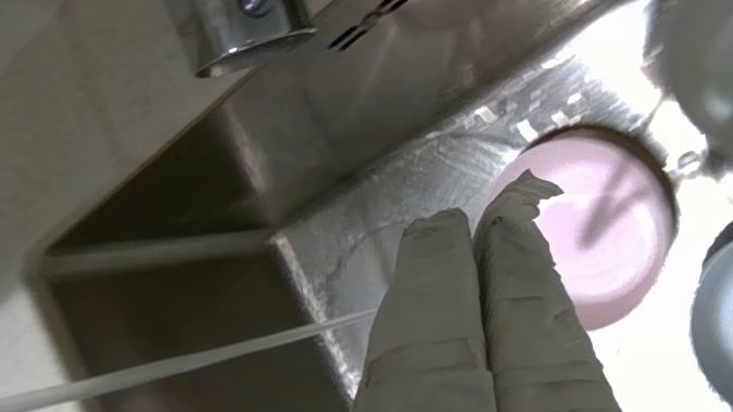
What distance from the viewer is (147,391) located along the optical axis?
43.7 centimetres

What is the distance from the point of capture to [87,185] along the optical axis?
0.399 m

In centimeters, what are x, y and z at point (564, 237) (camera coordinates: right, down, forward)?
(13.5, 2.2, 47.1)

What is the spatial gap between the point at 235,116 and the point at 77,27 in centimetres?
10.3

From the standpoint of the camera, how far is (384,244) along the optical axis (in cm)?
54.2

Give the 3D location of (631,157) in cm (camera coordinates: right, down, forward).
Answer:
(16.7, -3.0, 43.6)

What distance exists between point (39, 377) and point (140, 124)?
18.3 centimetres

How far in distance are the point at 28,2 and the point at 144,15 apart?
78 millimetres

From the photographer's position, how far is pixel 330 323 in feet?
1.868

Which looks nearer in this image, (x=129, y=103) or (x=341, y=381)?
(x=129, y=103)

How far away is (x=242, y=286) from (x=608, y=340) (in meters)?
0.275

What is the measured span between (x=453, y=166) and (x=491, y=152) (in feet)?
0.099

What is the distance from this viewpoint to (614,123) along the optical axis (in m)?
0.445

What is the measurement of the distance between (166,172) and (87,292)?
10.8 centimetres

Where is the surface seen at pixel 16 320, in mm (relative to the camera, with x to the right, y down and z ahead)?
(-218, 73, 444)

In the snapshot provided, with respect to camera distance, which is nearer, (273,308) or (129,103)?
(129,103)

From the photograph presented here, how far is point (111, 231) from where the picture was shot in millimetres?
449

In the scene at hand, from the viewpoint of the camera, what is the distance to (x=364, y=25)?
347mm

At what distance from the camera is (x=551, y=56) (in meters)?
0.462

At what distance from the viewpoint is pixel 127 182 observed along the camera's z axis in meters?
0.393
